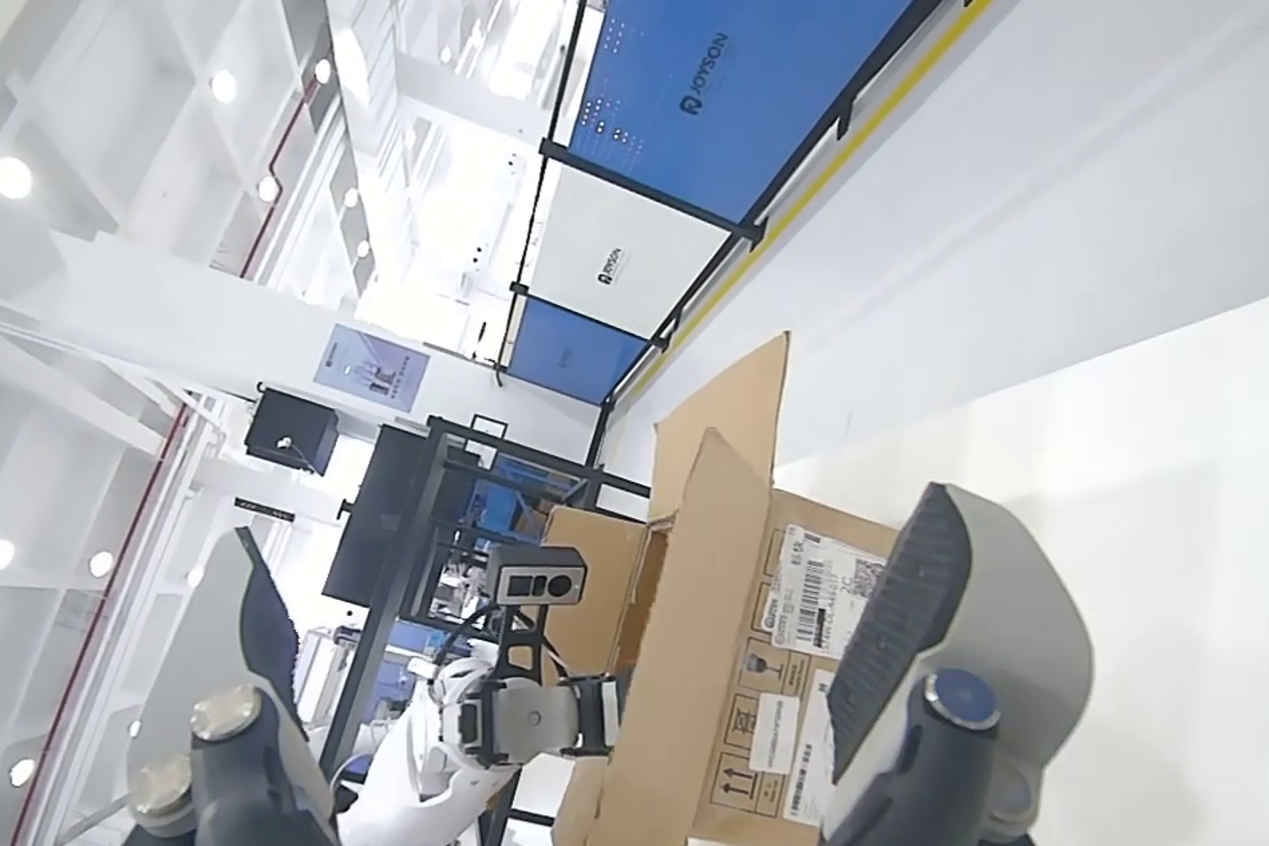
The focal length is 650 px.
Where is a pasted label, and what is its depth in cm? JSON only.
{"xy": [809, 637], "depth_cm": 41.6}
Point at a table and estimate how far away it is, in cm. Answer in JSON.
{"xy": [1241, 562], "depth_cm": 28.8}
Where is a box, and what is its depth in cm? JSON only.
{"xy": [706, 562], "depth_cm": 39.9}
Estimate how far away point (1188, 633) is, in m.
0.303
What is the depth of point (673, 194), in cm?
320.2
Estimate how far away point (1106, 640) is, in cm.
34.3
